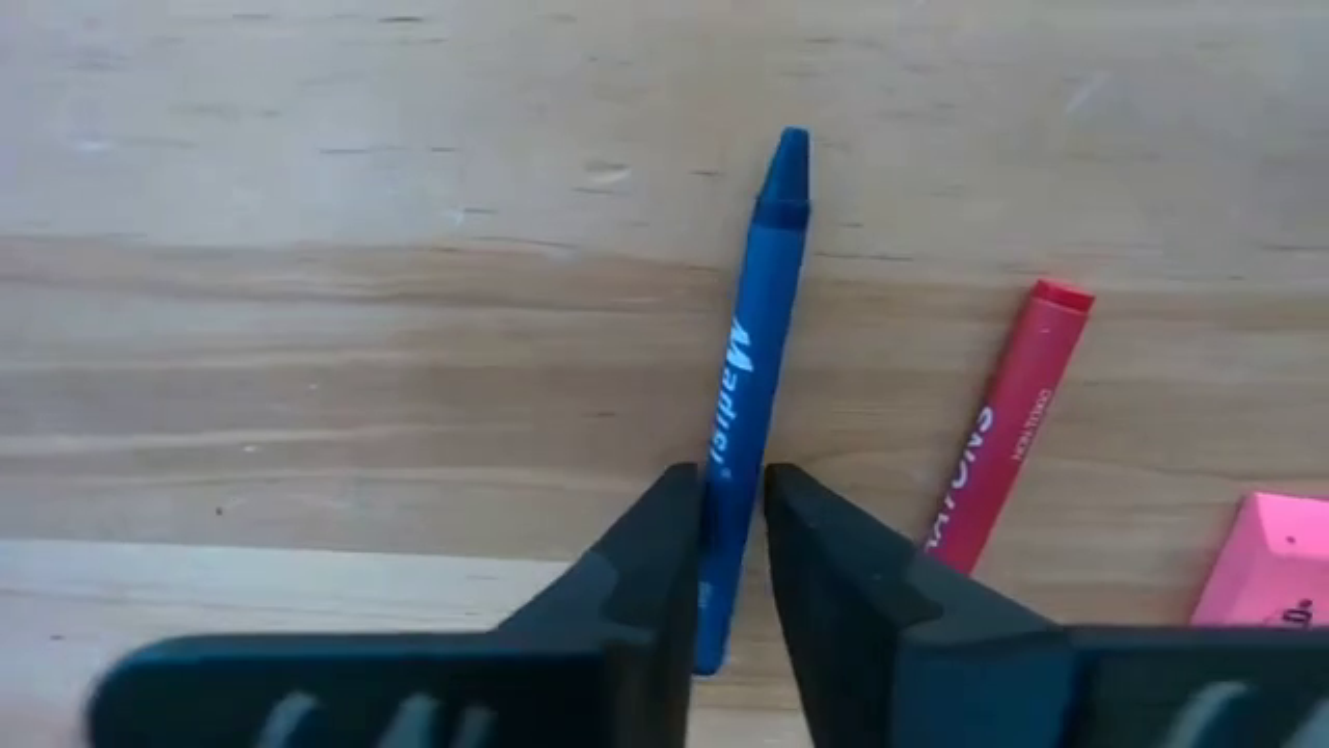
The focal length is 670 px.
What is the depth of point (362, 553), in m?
0.12
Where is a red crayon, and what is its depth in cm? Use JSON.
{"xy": [1006, 429], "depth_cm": 9.8}
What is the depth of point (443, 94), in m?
0.09
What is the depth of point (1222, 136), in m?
0.09
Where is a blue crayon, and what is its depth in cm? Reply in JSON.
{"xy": [744, 385], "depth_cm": 9.6}
